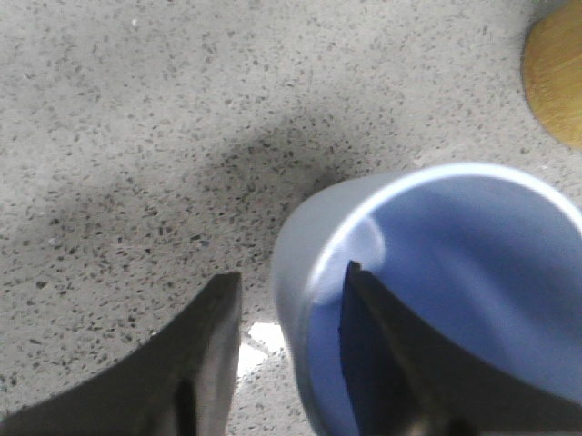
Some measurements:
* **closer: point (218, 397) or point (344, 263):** Point (218, 397)
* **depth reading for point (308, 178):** 207 mm
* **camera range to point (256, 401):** 193 mm
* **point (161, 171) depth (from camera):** 191 mm
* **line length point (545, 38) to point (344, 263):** 157 mm
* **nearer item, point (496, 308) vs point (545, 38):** Point (496, 308)
